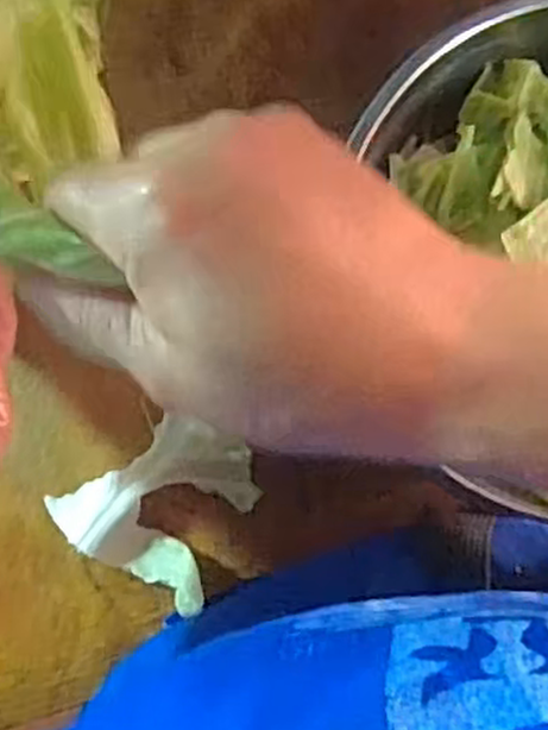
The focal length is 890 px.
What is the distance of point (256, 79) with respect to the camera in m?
0.46

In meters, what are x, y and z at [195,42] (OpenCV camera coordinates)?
(-0.042, -0.170, 0.462)

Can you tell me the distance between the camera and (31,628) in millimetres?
447

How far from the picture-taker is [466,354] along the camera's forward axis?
0.21m

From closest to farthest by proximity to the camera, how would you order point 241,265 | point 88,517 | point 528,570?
point 241,265 < point 528,570 < point 88,517

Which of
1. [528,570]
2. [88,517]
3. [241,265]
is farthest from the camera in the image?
[88,517]

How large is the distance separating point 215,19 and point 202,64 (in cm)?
2.6

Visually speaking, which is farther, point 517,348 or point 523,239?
point 523,239

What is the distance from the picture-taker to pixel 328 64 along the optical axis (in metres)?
0.47

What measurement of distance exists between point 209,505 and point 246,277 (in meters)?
0.27

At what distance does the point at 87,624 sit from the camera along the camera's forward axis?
44.6 centimetres

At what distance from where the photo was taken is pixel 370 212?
21.3 cm

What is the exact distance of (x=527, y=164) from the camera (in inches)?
16.14

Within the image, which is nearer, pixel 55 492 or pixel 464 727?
pixel 464 727

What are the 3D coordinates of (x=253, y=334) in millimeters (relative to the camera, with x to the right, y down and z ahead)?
(-5, -7, 201)

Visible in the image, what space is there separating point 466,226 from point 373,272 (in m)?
0.24

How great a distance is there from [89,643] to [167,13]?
1.079ft

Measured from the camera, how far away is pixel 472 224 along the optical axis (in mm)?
432

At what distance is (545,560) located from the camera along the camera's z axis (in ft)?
1.22

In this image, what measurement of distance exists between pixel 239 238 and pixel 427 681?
0.377ft

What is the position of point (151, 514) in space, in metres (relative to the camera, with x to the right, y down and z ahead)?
(-0.062, 0.075, 0.446)

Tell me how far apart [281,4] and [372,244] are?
0.31 meters
